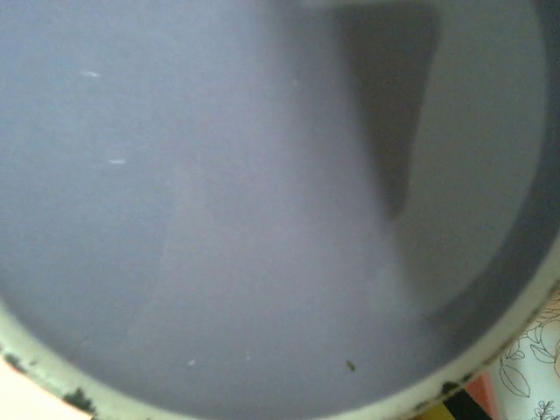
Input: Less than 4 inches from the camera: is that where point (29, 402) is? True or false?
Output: false
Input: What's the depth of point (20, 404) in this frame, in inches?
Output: 5.6 inches
